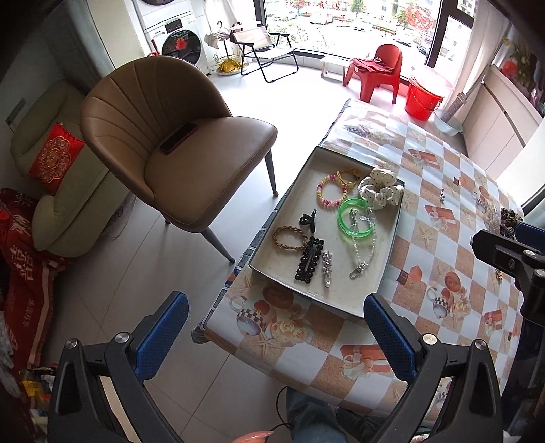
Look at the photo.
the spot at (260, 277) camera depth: 35.5 centimetres
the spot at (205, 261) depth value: 98.2 centimetres
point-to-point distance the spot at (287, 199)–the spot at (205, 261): 72.8 centimetres
